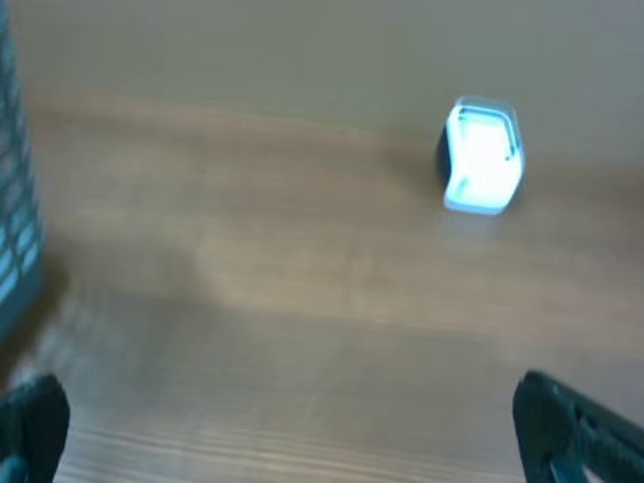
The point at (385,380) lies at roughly 38.0 centimeters from the camera.
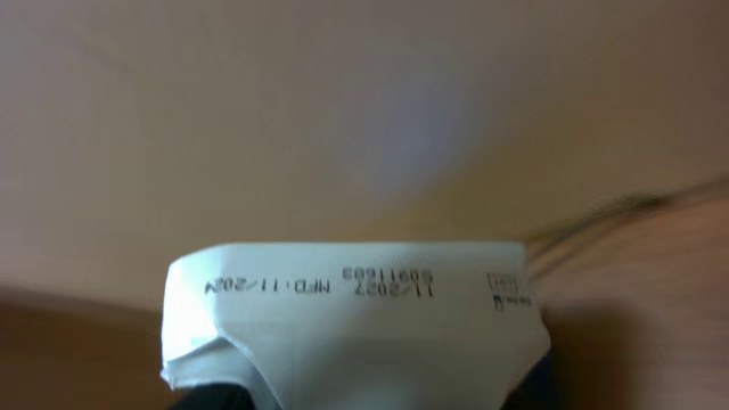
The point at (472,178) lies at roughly 23.6 centimeters from the camera.
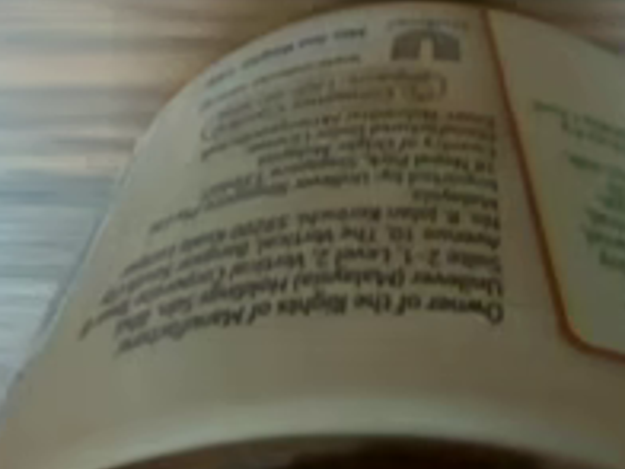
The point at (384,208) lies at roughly 7.2 centimeters from the camera.
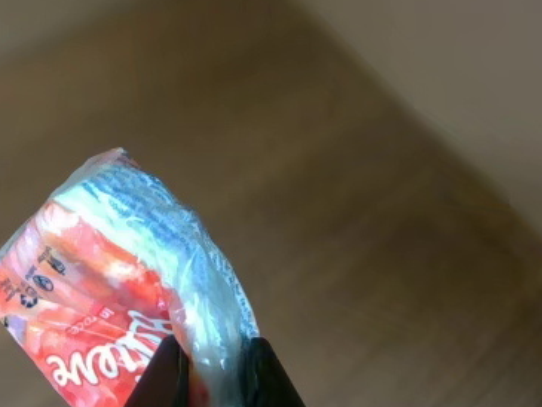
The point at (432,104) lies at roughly 42.6 centimeters from the camera.
